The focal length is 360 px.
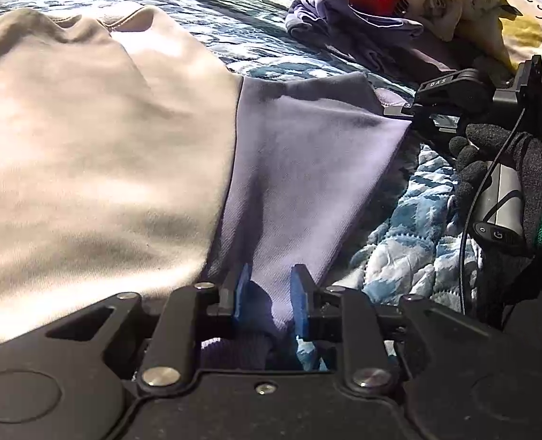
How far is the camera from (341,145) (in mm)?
260

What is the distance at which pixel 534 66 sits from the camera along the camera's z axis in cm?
22.6

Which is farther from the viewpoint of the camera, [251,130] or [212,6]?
[212,6]

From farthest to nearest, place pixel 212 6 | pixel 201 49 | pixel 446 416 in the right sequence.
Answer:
1. pixel 212 6
2. pixel 201 49
3. pixel 446 416

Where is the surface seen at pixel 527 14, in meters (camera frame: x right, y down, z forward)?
(0.669, -0.509, 0.619)

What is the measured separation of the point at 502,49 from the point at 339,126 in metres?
0.717

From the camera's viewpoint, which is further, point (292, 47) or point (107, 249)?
point (292, 47)

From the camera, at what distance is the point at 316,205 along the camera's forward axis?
20.3 centimetres

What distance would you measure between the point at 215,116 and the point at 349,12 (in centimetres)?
50.4

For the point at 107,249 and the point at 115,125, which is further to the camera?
the point at 115,125

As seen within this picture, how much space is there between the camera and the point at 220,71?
268mm

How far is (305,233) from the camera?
184mm

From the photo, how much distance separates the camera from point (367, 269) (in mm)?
186

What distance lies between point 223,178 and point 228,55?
0.753 feet

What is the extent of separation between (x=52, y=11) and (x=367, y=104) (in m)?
0.388

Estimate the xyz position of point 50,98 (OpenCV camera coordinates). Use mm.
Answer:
(-133, -70, 176)

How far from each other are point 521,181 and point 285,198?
189mm

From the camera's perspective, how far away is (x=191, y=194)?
167mm

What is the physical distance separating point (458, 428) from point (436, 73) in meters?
0.790

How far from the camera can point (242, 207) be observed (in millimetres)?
175

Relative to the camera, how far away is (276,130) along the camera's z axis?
0.792ft

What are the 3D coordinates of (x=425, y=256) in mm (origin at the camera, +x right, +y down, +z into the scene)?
(97, 24, 208)

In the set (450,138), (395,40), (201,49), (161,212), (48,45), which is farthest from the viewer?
(395,40)
